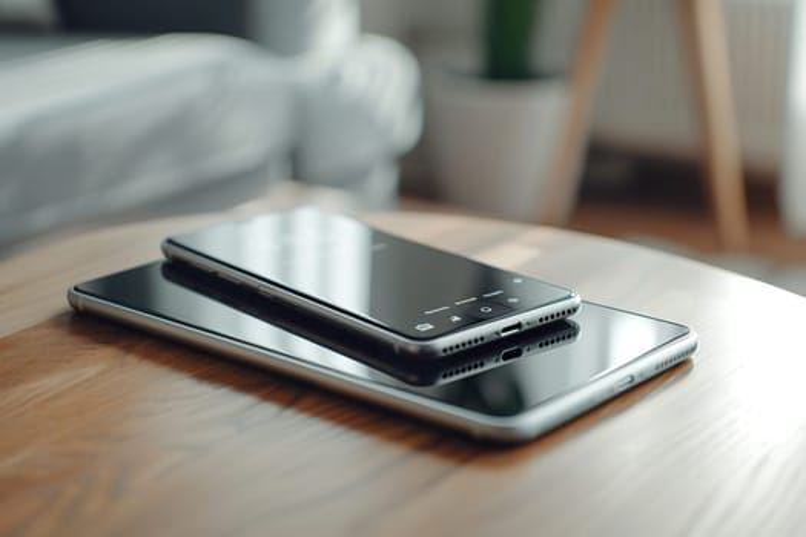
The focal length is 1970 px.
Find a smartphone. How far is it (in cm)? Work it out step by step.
Pixel: (445, 405)
Edges: (72, 304), (690, 355)
Size in the image = √((690 − 72)² + (355 − 304)²) = 620 px
Real size ≈ 16.5 cm
Depth = focal length × real size / size in the image = 1970 × 16.5 / 620 = 52.4 cm
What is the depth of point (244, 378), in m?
0.529
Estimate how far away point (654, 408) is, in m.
0.511
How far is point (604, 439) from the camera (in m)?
0.493
